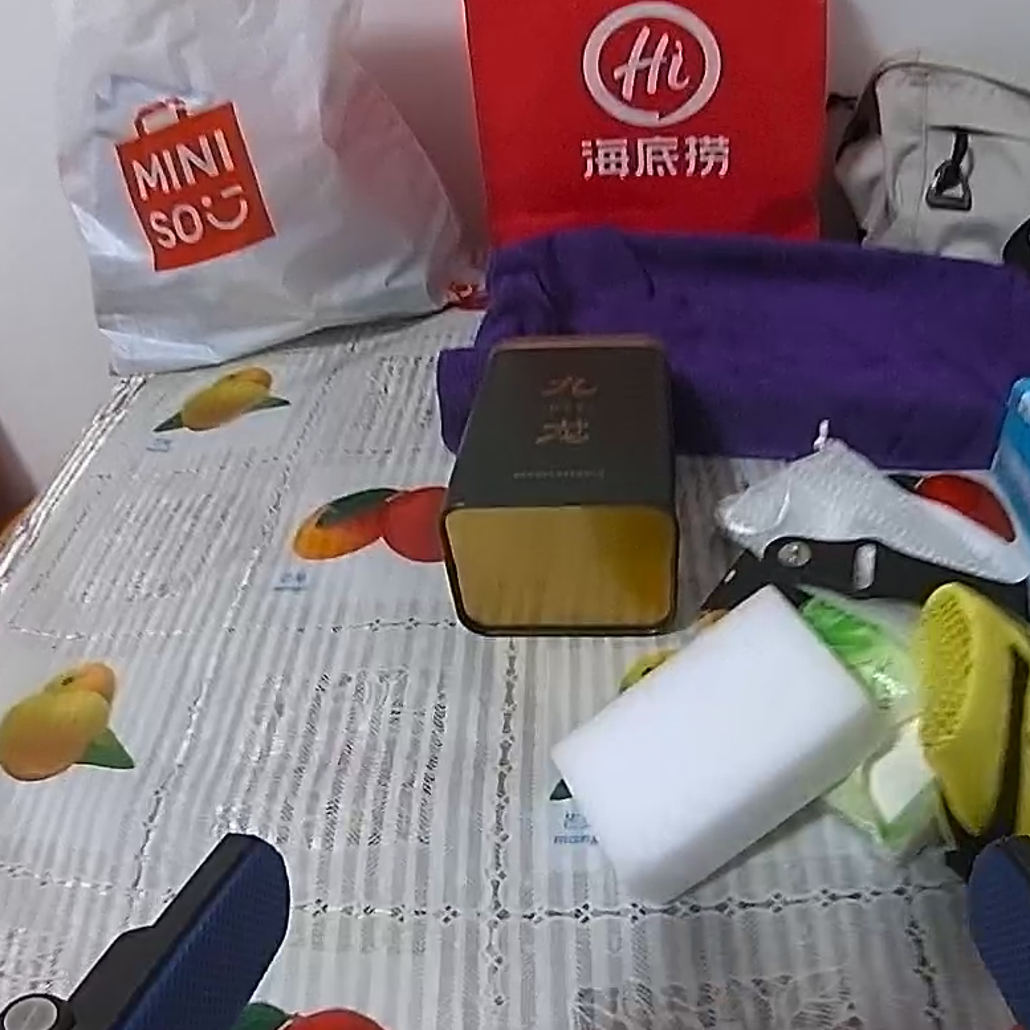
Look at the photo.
Operator: If each half of the frame held a separate inventory, which half's inventory, right or left, would contain the white sponge block @ (x=725, y=750)?
Robot: right
Operator: If I pad the canvas so the purple towel @ (x=778, y=340) ends up centred, which side needs the extra padding, right or left?
Robot: right
